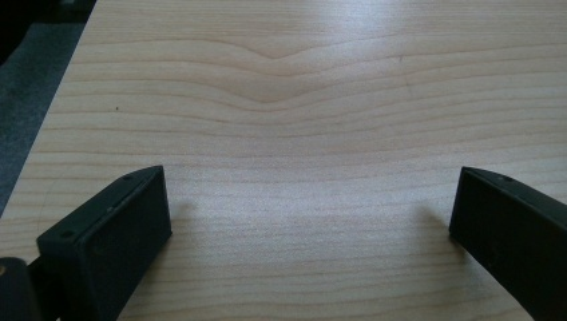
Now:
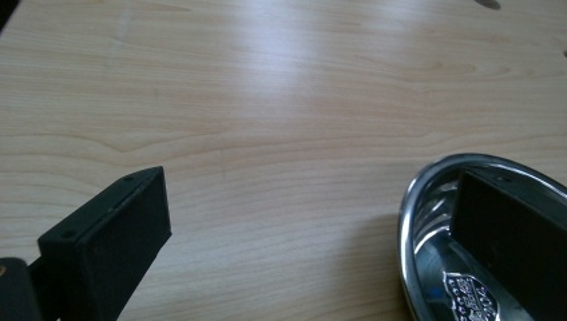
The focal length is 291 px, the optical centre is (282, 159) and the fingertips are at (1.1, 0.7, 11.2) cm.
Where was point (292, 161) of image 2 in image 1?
[506, 74]
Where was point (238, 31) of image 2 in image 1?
out of view
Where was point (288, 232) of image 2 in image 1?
[520, 172]
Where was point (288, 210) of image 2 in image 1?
[514, 142]
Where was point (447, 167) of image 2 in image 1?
out of view
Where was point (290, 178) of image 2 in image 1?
[509, 97]
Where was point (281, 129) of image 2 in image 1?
[480, 31]
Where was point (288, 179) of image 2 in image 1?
[505, 99]
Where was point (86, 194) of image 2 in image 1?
[236, 108]
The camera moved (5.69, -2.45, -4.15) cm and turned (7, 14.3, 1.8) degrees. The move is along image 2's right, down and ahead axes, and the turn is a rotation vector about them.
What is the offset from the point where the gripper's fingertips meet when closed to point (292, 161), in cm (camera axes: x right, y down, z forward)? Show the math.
Match in image 1: (506, 74)
Lens distortion: small
Without the rotation = (506, 74) rotated by (-7, -14.3, -1.8) degrees = (402, 115)
Disparity in x = 402 - 292 = 110 px
Pixels from centre = 402 - 282 = 120 px
Depth = (focal length * move right - pixels from centre * move ahead) / disparity = (291 * 5.69 - 120 * (-4.15)) / 110 = (1655.79 - (-498)) / 110 = 2153.79 / 110 = 19.6 cm
Right of the camera = (x - centre x) * depth / focal length = (292 - 282) * 19.6 / 291 = 0.7 cm
Down from the camera = (y - centre y) * depth / focal length = (161 - 159) * 19.6 / 291 = 0.1 cm
From the fingertips = (right, down, depth) - fingertips = (0.7, 0.1, 19.6) - (1.1, 0.7, 11.2) = (-0.4, -0.6, 8.4) cm
Between the fingers? no
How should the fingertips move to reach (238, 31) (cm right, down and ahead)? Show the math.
Match in image 1: out of view, so can't triangulate
Estimated depth: about 26.2 cm
Right of the camera: about -3.9 cm
Down from the camera: about -11.7 cm
From the fingertips = (right, down, depth) - fingertips = (-3.9, -11.7, 26.2) - (1.1, 0.7, 11.2) = (-5.0, -12.4, 15.0) cm
Between the fingers? no
